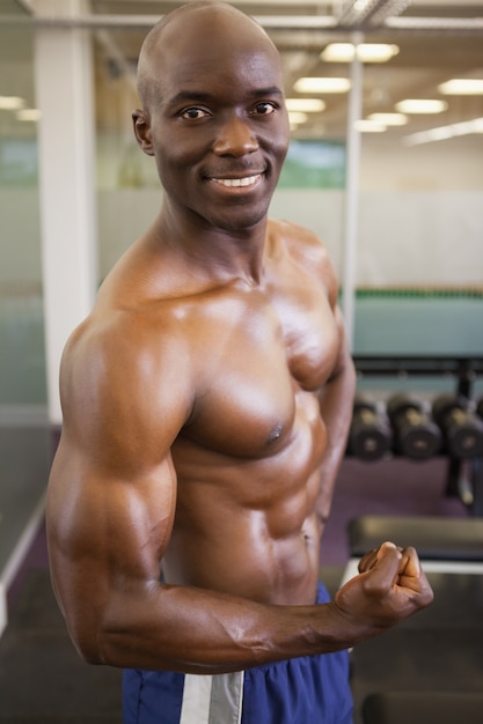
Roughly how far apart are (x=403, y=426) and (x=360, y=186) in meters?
1.80

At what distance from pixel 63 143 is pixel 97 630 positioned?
346 cm

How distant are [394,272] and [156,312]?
3532 millimetres

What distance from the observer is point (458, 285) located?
4.23 m

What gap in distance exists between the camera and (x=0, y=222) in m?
2.41

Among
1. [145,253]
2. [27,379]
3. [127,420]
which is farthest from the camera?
[27,379]

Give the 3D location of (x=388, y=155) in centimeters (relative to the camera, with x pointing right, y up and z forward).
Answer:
(84, 118, 409)

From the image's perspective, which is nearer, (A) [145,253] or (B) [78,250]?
(A) [145,253]

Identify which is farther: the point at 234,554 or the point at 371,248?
the point at 371,248

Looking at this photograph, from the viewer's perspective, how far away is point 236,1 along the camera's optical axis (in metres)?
3.94

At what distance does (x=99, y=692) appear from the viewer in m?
1.82

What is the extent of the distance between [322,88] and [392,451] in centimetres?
219

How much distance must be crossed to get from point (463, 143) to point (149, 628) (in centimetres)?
386

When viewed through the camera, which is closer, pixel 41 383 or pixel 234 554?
pixel 234 554

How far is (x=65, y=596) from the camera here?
85cm

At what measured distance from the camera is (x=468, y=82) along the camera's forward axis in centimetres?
399

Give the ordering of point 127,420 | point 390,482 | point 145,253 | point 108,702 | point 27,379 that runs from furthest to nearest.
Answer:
point 390,482 → point 27,379 → point 108,702 → point 145,253 → point 127,420

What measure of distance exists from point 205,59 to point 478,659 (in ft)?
5.04

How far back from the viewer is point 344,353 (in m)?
1.39

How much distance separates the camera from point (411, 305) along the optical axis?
4.26 meters

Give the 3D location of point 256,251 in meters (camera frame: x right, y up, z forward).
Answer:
(0.02, 0.16, 1.05)

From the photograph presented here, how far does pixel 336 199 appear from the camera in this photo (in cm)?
416

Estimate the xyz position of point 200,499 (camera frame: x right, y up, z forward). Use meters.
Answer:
(-0.06, -0.19, 1.00)
